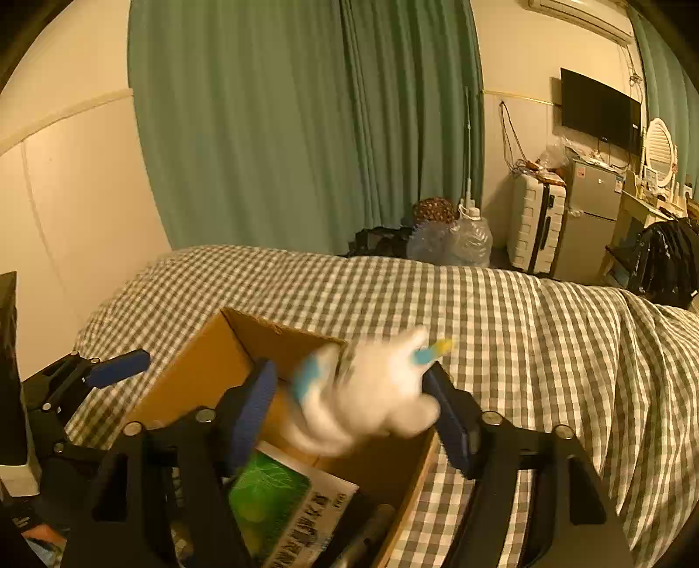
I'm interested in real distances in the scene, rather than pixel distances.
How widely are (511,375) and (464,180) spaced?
1912mm

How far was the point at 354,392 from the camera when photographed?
0.090 metres

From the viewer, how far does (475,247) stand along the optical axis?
1.289 meters

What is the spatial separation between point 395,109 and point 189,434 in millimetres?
2131

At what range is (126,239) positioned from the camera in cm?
49.1

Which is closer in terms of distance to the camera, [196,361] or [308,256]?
[196,361]

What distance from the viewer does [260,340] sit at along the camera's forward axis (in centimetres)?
24.9

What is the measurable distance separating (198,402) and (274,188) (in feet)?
3.450

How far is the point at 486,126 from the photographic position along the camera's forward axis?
1.411 metres

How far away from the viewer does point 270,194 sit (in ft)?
3.511

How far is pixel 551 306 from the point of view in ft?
0.980

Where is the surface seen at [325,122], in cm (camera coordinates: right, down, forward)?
(-14.5, -101.2, 134.9)

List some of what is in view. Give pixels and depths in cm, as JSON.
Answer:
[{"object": "green packet", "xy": [266, 493], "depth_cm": 13.8}, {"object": "toy", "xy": [375, 393], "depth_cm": 8.9}]

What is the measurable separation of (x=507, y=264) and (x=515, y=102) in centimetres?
115.7

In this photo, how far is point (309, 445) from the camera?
0.092 meters

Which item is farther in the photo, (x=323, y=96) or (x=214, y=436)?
(x=323, y=96)

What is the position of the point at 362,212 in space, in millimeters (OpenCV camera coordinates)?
(100, -660, 2096)

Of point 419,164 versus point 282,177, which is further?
point 419,164
